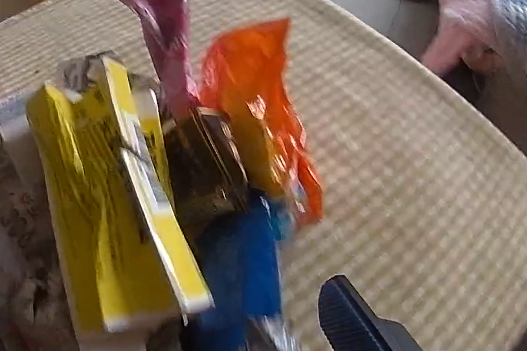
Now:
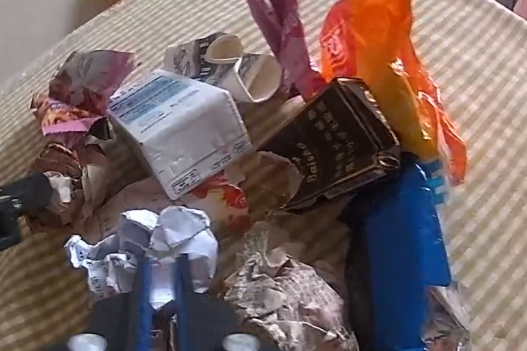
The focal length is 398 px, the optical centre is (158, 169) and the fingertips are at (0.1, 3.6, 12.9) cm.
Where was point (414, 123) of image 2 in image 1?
[264, 162]
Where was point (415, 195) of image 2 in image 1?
[255, 230]
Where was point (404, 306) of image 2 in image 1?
[225, 330]
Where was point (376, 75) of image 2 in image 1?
[238, 111]
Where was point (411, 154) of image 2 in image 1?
[258, 190]
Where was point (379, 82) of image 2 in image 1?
[239, 118]
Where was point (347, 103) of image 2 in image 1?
[203, 135]
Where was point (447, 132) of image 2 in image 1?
[305, 172]
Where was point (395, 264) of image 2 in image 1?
[229, 291]
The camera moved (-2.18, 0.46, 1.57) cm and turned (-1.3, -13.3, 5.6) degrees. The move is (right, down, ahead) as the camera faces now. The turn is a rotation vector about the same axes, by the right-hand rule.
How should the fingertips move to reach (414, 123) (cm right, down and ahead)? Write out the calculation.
Match in image 1: (264, 162)
Lens distortion: too large to triangulate
Estimated depth ~ 15.1 cm
Right of the camera ~ 11.5 cm
Down from the camera ~ -2.1 cm
Offset = (right, down, depth) - fingertips = (11.5, -2.1, 15.1) - (0.1, 3.6, 12.9) = (11.4, -5.7, 2.2) cm
Would closing now pinch that exact spot? no
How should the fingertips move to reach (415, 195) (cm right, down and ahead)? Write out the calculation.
Match in image 1: (255, 230)
Lens distortion: too large to triangulate
Estimated depth ~ 14.5 cm
Right of the camera ~ 11.1 cm
Down from the camera ~ 1.1 cm
Offset = (right, down, depth) - fingertips = (11.1, 1.1, 14.5) - (0.1, 3.6, 12.9) = (11.0, -2.5, 1.6) cm
Would closing now pinch that exact spot? no
